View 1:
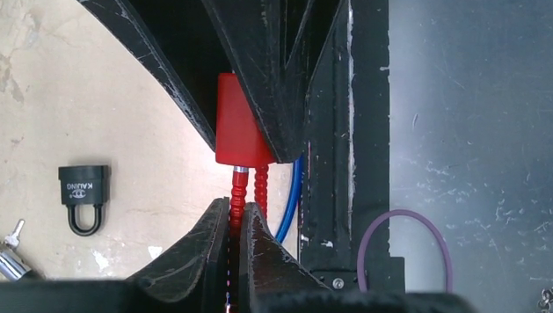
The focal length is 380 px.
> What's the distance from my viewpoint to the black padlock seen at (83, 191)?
45 cm
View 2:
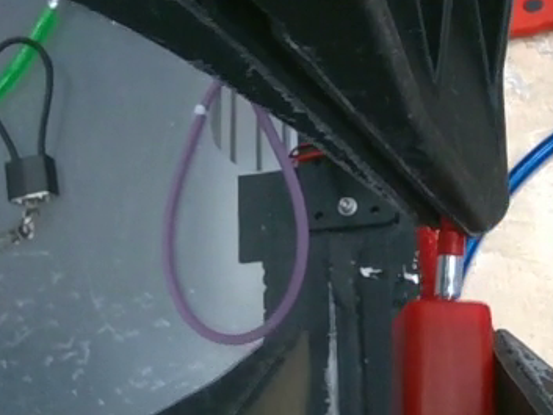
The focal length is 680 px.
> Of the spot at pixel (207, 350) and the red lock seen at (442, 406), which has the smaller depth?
the red lock seen at (442, 406)
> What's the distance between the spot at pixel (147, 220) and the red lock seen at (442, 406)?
43 cm
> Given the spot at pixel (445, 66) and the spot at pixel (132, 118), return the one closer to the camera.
the spot at pixel (445, 66)
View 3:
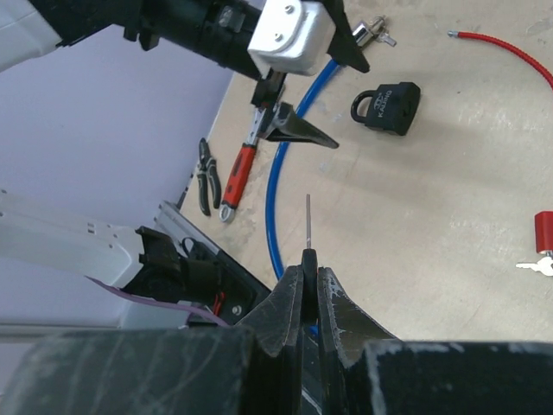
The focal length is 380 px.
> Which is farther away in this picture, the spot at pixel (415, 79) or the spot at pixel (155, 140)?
the spot at pixel (155, 140)
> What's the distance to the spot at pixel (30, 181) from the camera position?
68 cm
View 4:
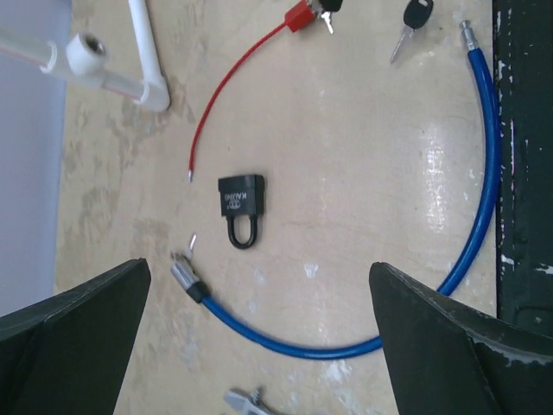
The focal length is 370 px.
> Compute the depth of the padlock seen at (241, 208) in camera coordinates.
44 cm
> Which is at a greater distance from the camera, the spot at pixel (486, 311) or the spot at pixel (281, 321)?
the spot at pixel (281, 321)
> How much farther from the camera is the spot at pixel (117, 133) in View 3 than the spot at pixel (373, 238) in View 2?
26 cm
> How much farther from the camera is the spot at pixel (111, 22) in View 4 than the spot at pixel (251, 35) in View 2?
55 cm
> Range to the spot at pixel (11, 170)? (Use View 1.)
47 cm
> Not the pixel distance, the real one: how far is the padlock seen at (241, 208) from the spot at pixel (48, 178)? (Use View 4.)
49 cm
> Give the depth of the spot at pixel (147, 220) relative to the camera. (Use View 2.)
53 cm
